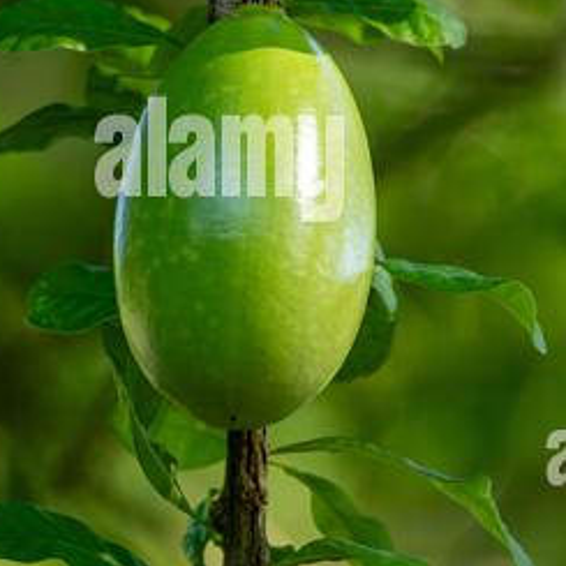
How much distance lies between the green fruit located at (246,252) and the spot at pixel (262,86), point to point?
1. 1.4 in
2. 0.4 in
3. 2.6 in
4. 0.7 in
3
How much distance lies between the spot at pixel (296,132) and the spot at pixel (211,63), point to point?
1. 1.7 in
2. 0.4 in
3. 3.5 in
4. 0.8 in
1
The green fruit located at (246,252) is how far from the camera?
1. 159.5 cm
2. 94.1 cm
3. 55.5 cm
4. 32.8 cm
2
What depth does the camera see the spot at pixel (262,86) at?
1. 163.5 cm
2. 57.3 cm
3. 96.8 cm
3
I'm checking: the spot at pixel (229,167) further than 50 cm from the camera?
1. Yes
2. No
1
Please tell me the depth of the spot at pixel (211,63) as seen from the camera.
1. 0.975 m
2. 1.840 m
1
